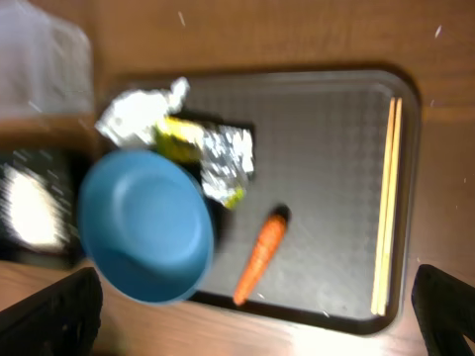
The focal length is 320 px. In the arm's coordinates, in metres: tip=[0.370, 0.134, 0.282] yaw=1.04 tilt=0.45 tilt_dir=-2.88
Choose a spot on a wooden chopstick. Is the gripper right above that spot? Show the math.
Wooden chopstick: pixel (392, 105)
Going straight down, the gripper lands at: (333, 179)
Gap right in the picture ≈ 0.057 m
Gap up in the picture ≈ 0.082 m
Picture right, in the arm's axes = (cos(yaw), sin(yaw)) = (cos(1.04), sin(1.04)) = (0.506, 0.862)
Picture up, in the arm's axes = (-sin(yaw), cos(yaw)) = (-0.862, 0.506)
Move = gap right * picture right + gap up * picture up = 0.057 * (0.506, 0.862) + 0.082 * (-0.862, 0.506) = (-0.042, 0.091) m
New position = tip + move = (0.370, 0.134) + (-0.042, 0.091) = (0.328, 0.225) m
Length of the move = sqrt((-0.042)^2 + 0.091^2) = 0.100 m
Lined up (within 0.02 m)? 0.100 >= 0.02, so no
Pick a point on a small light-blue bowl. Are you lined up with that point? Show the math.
Small light-blue bowl: pixel (145, 223)
Going straight down, the gripper lands at: (333, 179)
Gap right in the picture ≈ -0.260 m
Gap up in the picture ≈ -0.076 m
Picture right, in the arm's axes = (cos(yaw), sin(yaw)) = (cos(1.04), sin(1.04)) = (0.506, 0.862)
Picture up, in the arm's axes = (-sin(yaw), cos(yaw)) = (-0.862, 0.506)
Move = gap right * picture right + gap up * picture up = -0.260 * (0.506, 0.862) + (-0.076) * (-0.862, 0.506) = (-0.066, -0.263) m
New position = tip + move = (0.370, 0.134) + (-0.066, -0.263) = (0.304, -0.129) m
Length of the move = sqrt((-0.066)^2 + (-0.263)^2) = 0.271 m
Lined up (within 0.02 m)? 0.271 >= 0.02, so no
